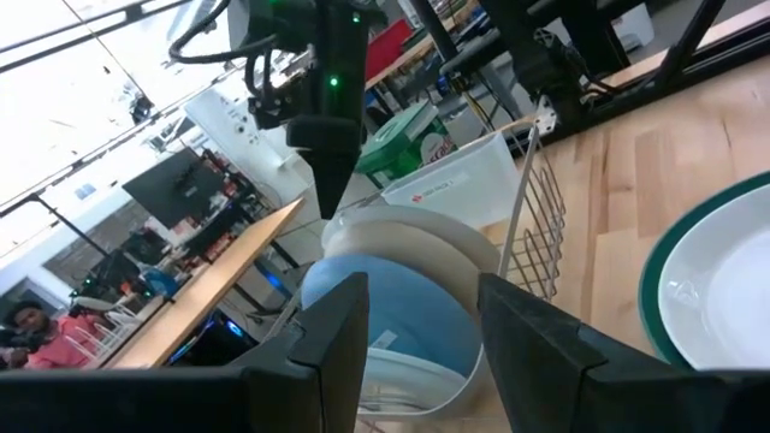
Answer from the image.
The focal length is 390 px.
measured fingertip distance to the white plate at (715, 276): 12.5 inches.
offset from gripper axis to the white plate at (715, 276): 9.8 inches right, 3.6 inches down.
